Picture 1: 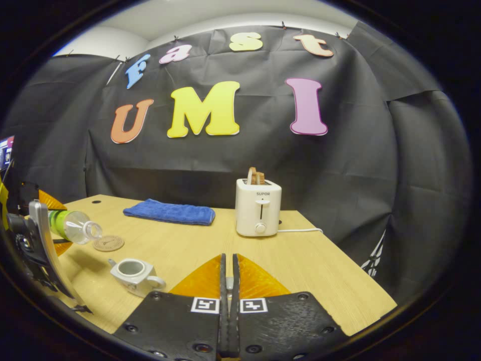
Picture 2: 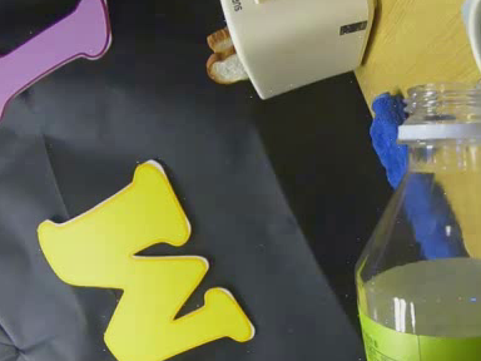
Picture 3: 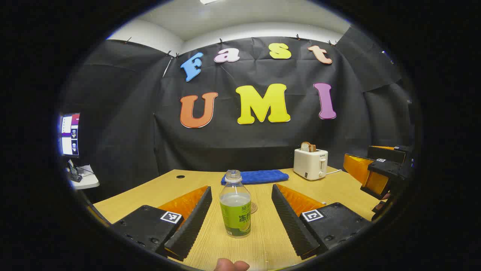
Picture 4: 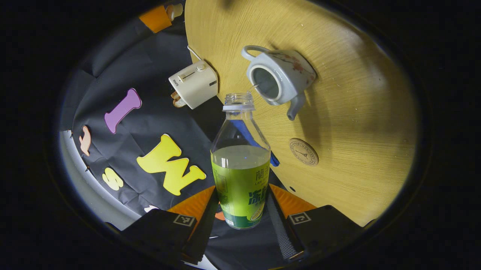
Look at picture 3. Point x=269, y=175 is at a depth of 57.5cm.
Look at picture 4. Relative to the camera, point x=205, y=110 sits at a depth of 58.7cm.
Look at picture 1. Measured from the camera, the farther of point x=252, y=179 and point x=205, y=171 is point x=205, y=171.
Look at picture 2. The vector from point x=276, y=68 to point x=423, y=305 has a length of 42.0cm.
